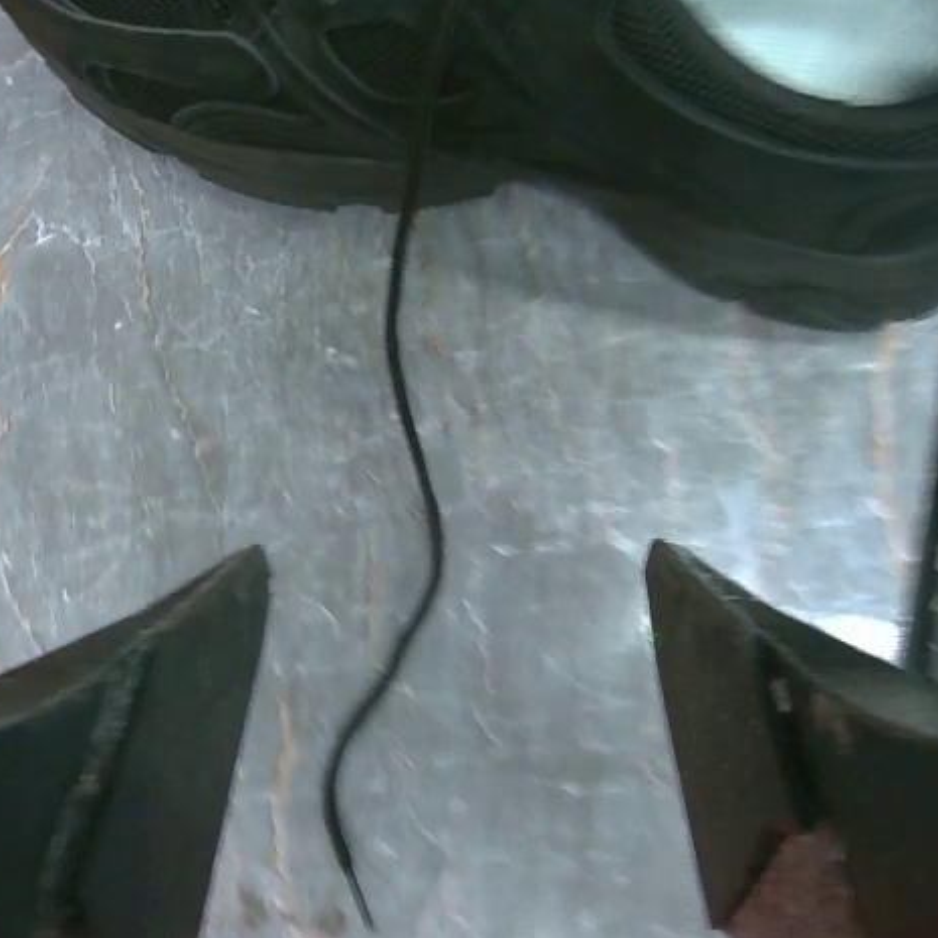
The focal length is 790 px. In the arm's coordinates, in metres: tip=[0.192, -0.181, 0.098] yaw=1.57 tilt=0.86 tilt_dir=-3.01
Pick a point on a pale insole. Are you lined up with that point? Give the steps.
Pale insole: at (860, 41)
Going straight down, the gripper lands at: (507, 517)
Error right in the image ~ 0.087 m
Error up in the image ~ 0.114 m
Image right, in the arm's axes = (cos(yaw), sin(yaw)) = (cos(1.57), sin(1.57)) = (0.001, 1.000)
Image up, in the arm's axes = (-sin(yaw), cos(yaw)) = (-1.000, 0.001)
Move = error right * image right + error up * image up = 0.087 * (0.001, 1.000) + 0.114 * (-1.000, 0.001) = (-0.114, 0.087) m
New position = tip + move = (0.192, -0.181) + (-0.114, 0.087) = (0.078, -0.094) m
Distance to move = sqrt((-0.114)**2 + 0.087**2) = 0.143 m
Lined up (within 0.02 m)? 0.143 >= 0.02, so no
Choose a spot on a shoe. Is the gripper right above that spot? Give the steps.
Shoe: at (838, 152)
Going straight down, the gripper lands at: (507, 517)
Error right in the image ~ 0.071 m
Error up in the image ~ 0.076 m
Image right, in the arm's axes = (cos(yaw), sin(yaw)) = (cos(1.57), sin(1.57)) = (0.001, 1.000)
Image up, in the arm's axes = (-sin(yaw), cos(yaw)) = (-1.000, 0.001)
Move = error right * image right + error up * image up = 0.071 * (0.001, 1.000) + 0.076 * (-1.000, 0.001) = (-0.076, 0.071) m
New position = tip + move = (0.192, -0.181) + (-0.076, 0.071) = (0.116, -0.110) m
Distance to move = sqrt((-0.076)**2 + 0.071**2) = 0.104 m
Lined up (within 0.02 m)? 0.104 >= 0.02, so no
